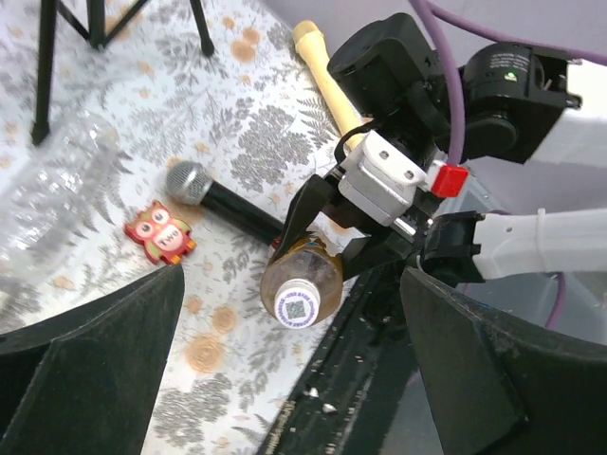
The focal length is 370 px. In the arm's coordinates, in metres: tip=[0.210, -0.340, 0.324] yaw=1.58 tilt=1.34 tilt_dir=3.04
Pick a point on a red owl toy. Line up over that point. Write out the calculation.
Red owl toy: at (163, 234)
Where the gripper would land: (178, 356)
Error right in the image ≈ -0.037 m
Error up in the image ≈ 0.123 m
Image right, in the arm's axes = (cos(yaw), sin(yaw)) = (cos(1.58), sin(1.58)) = (-0.009, 1.000)
Image up, in the arm's axes = (-sin(yaw), cos(yaw)) = (-1.000, -0.009)
Move = error right × image right + error up × image up = -0.037 × (-0.009, 1.000) + 0.123 × (-1.000, -0.009) = (-0.123, -0.038) m
Goal = tip + move = (0.210, -0.340) + (-0.123, -0.038) = (0.087, -0.378) m
Length of the move = √((-0.123)² + (-0.038)²) = 0.129 m
Lined up to begin with (within 0.02 m)? 0.129 ≥ 0.02, so no
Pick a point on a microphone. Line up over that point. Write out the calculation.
Microphone: at (191, 187)
Where the gripper would land: (178, 356)
Error right in the image ≈ -0.018 m, after correcting for the viewing angle (in raw pixels, the point is right of the landing spot)
Error up in the image ≈ 0.173 m
Image right, in the arm's axes = (cos(yaw), sin(yaw)) = (cos(1.58), sin(1.58)) = (-0.009, 1.000)
Image up, in the arm's axes = (-sin(yaw), cos(yaw)) = (-1.000, -0.009)
Move = error right × image right + error up × image up = -0.018 × (-0.009, 1.000) + 0.173 × (-1.000, -0.009) = (-0.173, -0.020) m
Goal = tip + move = (0.210, -0.340) + (-0.173, -0.020) = (0.037, -0.360) m
Length of the move = √((-0.173)² + (-0.020)²) = 0.174 m
Lined up to begin with (within 0.02 m)? 0.174 ≥ 0.02, so no
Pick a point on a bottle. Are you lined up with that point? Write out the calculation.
Bottle: at (302, 283)
Where the gripper would land: (178, 356)
Error right in the image ≈ 0.047 m
Error up in the image ≈ 0.029 m
Image right, in the arm's axes = (cos(yaw), sin(yaw)) = (cos(1.58), sin(1.58)) = (-0.009, 1.000)
Image up, in the arm's axes = (-sin(yaw), cos(yaw)) = (-1.000, -0.009)
Move = error right × image right + error up × image up = 0.047 × (-0.009, 1.000) + 0.029 × (-1.000, -0.009) = (-0.029, 0.047) m
Goal = tip + move = (0.210, -0.340) + (-0.029, 0.047) = (0.181, -0.293) m
Length of the move = √((-0.029)² + 0.047²) = 0.055 m
Lined up (within 0.02 m)? 0.055 ≥ 0.02, so no
